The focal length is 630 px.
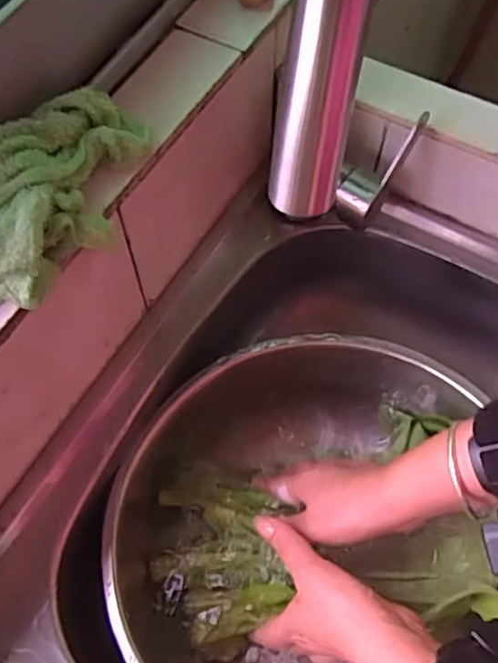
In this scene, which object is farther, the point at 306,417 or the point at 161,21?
the point at 306,417

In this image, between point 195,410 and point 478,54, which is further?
point 478,54

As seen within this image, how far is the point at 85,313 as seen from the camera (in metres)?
0.43

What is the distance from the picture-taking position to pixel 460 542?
50.2 cm

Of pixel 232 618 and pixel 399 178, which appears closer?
pixel 232 618

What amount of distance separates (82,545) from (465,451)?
30.0 centimetres

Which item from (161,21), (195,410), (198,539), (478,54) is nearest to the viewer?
(161,21)

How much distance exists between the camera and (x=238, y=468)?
561mm

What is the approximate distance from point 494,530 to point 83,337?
0.965 ft

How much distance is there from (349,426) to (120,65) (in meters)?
0.35

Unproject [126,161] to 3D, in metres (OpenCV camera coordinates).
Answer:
(-0.077, -0.107, 0.401)

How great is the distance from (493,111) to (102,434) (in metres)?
0.40

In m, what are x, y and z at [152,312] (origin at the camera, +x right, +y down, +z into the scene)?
(-0.080, -0.015, 0.520)

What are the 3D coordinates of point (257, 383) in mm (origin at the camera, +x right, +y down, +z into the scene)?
(7, 47, 568)

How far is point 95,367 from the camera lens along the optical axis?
0.48 metres

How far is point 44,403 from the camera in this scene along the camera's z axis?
0.44 meters

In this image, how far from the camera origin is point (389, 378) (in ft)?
1.91

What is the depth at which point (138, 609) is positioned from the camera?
49.3cm

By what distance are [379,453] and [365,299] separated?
15.7cm

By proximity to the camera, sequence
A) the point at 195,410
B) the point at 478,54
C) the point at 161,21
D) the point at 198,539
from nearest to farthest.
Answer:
the point at 161,21 < the point at 198,539 < the point at 195,410 < the point at 478,54

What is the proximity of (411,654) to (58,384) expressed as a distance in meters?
0.28

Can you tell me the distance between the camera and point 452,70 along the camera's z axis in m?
1.08

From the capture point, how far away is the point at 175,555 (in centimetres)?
49.8
